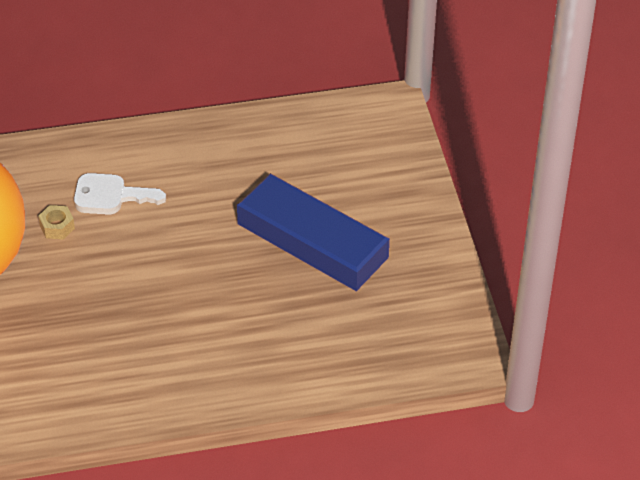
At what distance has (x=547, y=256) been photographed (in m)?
0.700

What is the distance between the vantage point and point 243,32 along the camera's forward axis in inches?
36.01

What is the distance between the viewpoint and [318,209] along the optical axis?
80.6cm

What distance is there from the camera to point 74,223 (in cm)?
81.9

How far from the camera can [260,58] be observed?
2.962 feet

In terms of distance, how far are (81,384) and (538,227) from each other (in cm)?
19.6

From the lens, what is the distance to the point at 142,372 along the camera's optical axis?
76.7 cm

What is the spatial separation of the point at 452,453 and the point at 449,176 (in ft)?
0.454

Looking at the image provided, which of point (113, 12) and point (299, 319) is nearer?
point (299, 319)

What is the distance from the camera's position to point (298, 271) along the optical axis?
0.803 meters

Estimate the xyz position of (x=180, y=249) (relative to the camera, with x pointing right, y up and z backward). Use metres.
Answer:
(-0.058, -0.004, -0.810)

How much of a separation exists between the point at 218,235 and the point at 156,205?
0.032 m

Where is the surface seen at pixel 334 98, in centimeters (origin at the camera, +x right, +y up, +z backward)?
(0.6, 6.3, -87.1)

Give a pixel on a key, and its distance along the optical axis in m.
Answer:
[110, 194], 0.825 m

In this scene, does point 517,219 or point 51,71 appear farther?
point 51,71

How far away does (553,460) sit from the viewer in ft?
2.475

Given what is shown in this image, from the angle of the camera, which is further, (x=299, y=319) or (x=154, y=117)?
(x=154, y=117)

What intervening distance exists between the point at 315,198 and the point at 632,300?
5.44 inches
